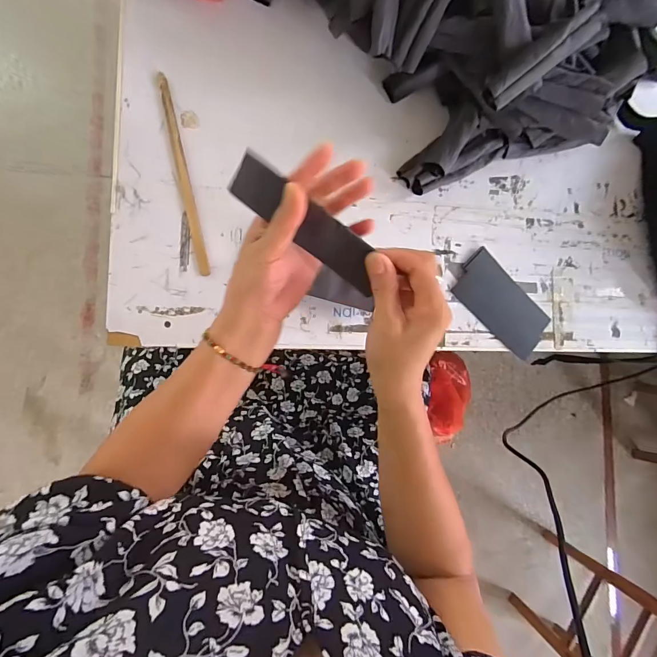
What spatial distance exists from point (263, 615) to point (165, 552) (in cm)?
7.4

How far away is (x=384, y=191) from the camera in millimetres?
526

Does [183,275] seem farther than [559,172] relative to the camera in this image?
No

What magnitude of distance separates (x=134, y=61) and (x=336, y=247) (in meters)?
0.430

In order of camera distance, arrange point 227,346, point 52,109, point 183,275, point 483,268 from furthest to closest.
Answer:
1. point 52,109
2. point 483,268
3. point 183,275
4. point 227,346

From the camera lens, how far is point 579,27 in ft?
1.384

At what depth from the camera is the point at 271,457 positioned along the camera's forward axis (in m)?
0.439

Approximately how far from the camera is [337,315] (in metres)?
0.505

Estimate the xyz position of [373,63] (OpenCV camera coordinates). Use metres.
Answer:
(0.066, -0.386, 0.537)

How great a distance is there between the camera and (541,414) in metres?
1.388

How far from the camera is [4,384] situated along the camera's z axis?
3.805 ft

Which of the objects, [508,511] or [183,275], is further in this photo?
[508,511]

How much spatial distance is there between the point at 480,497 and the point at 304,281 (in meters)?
1.374

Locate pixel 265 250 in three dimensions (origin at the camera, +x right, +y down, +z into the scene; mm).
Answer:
(-51, -63, 299)

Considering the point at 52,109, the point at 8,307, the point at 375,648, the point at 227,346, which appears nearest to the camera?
the point at 375,648

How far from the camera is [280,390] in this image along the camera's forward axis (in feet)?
2.407

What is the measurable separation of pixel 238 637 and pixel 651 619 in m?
1.444

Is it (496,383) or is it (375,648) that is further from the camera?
(496,383)

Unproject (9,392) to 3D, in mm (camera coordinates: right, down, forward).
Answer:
(-1005, 201, 1162)

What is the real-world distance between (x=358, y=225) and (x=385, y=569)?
0.959ft

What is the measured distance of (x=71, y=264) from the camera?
1.112 metres

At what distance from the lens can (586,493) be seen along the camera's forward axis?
142.1 centimetres

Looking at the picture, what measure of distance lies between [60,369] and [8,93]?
3.087 ft
